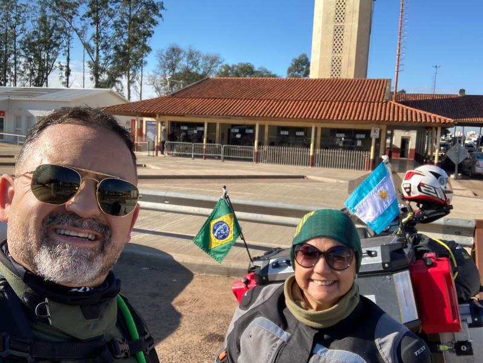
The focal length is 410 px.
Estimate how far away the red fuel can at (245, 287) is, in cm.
295.7
